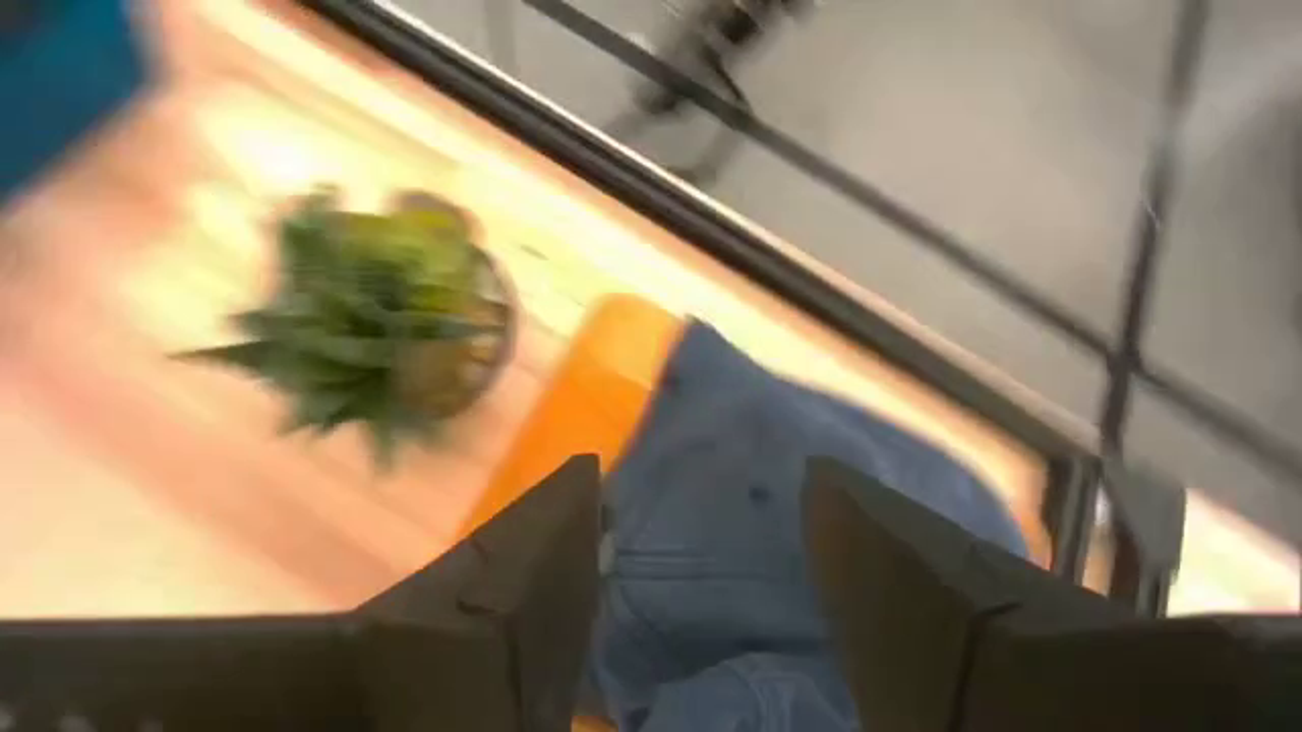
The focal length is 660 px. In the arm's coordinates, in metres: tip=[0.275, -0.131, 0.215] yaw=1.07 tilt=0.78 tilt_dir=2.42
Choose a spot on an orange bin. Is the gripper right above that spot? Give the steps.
Orange bin: pixel (590, 397)
Where the gripper would land: (568, 590)
Gap right in the image ≈ 0.006 m
Gap up in the image ≈ 0.092 m
Image right, in the arm's axes = (cos(yaw), sin(yaw)) = (cos(1.07), sin(1.07)) = (0.480, 0.877)
Image up, in the arm's axes = (-sin(yaw), cos(yaw)) = (-0.877, 0.480)
Move = gap right × image right + gap up × image up = 0.006 × (0.480, 0.877) + 0.092 × (-0.877, 0.480) = (-0.078, 0.049) m
Target = tip + move = (0.275, -0.131) + (-0.078, 0.049) = (0.197, -0.082) m
Distance to move = √((-0.078)² + 0.049²) = 0.092 m
Lined up (within 0.02 m)? 0.092 ≥ 0.02, so no
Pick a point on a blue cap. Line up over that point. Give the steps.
Blue cap: pixel (816, 415)
Where the gripper would land: (568, 590)
Gap right in the image ≈ 0.087 m
Gap up in the image ≈ 0.060 m
Image right, in the arm's axes = (cos(yaw), sin(yaw)) = (cos(1.07), sin(1.07)) = (0.480, 0.877)
Image up, in the arm's axes = (-sin(yaw), cos(yaw)) = (-0.877, 0.480)
Move = gap right × image right + gap up × image up = 0.087 × (0.480, 0.877) + 0.060 × (-0.877, 0.480) = (-0.011, 0.105) m
Target = tip + move = (0.275, -0.131) + (-0.011, 0.105) = (0.264, -0.026) m
Distance to move = √((-0.011)² + 0.105²) = 0.106 m
Lined up already (within 0.02 m)? 0.106 ≥ 0.02, so no
